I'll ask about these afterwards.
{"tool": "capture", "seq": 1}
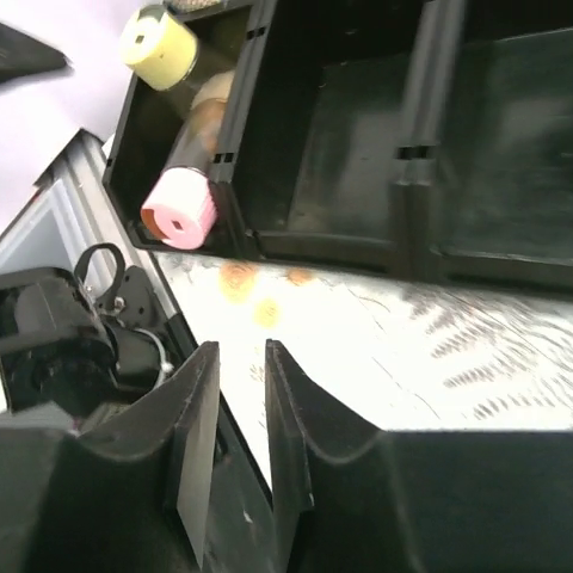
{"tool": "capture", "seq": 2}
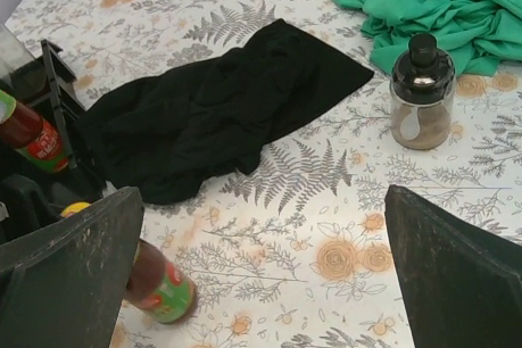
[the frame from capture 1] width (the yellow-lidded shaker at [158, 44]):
5.8 cm
